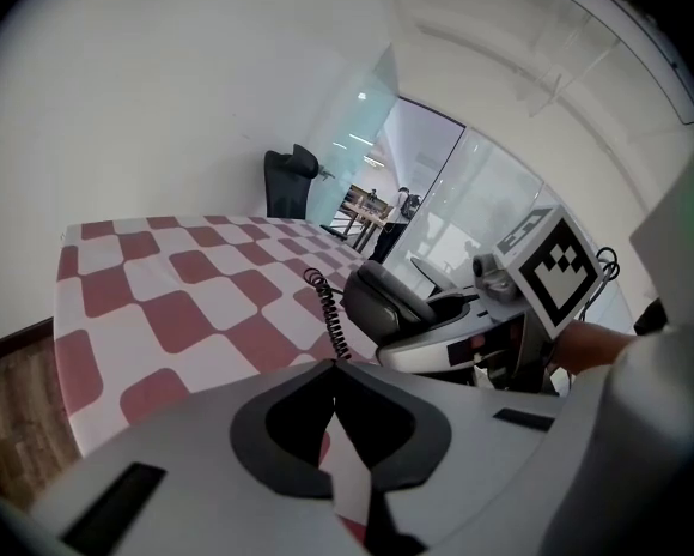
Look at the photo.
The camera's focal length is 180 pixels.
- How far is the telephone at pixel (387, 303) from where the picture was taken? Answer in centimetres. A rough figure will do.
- 15 cm.
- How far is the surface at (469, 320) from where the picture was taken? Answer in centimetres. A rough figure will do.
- 13 cm.
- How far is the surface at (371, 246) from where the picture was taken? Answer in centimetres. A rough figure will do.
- 337 cm.
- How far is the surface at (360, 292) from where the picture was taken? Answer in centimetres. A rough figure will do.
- 16 cm.
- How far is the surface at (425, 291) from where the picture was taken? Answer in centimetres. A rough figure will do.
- 228 cm.
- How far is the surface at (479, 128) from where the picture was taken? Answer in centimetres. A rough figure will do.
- 148 cm.
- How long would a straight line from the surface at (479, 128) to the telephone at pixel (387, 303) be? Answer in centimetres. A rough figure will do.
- 266 cm.
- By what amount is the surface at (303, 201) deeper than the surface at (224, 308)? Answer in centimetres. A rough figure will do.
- 111 cm.
